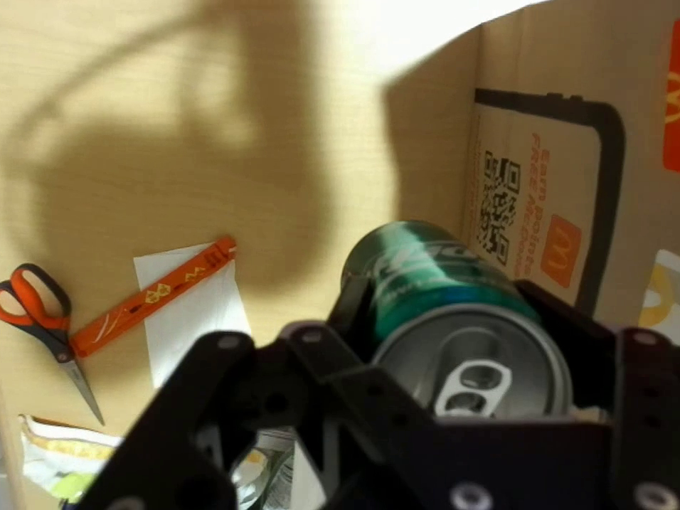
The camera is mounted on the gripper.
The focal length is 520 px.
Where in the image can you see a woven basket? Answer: I can't answer that: there isn't a woven basket in the photo.
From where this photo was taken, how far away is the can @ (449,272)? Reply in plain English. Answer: About 13.8 centimeters from the camera.
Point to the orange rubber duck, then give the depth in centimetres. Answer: I'd need a view that shows the orange rubber duck, and this one doesn't.
